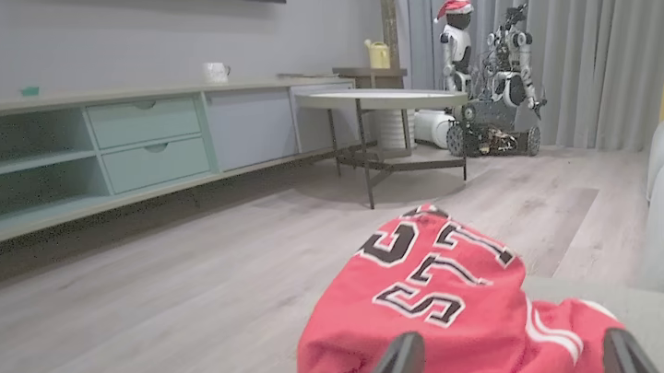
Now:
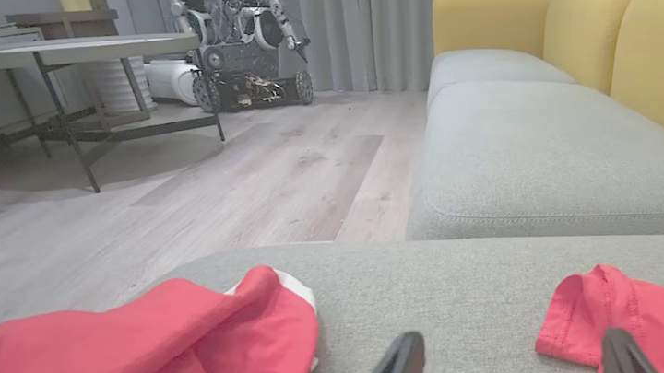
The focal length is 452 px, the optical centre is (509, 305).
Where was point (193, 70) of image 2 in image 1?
[450, 120]
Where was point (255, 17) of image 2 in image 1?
[507, 79]
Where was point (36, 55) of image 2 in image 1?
[357, 101]
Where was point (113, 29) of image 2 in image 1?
[401, 84]
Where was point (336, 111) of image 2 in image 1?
[557, 164]
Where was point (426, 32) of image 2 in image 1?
[653, 99]
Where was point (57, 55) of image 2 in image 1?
[370, 102]
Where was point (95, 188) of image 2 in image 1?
[371, 205]
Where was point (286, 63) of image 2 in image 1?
[522, 119]
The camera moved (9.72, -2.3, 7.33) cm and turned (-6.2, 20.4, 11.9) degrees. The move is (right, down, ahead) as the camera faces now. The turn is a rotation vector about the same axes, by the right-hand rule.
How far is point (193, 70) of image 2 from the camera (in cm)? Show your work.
In image 1: (450, 120)
Lens distortion: too large to triangulate
Depth by eye ≈ 263.7 cm
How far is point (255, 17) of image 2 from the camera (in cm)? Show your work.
In image 1: (507, 79)
Lens distortion: too large to triangulate
Depth by eye ≈ 271.5 cm
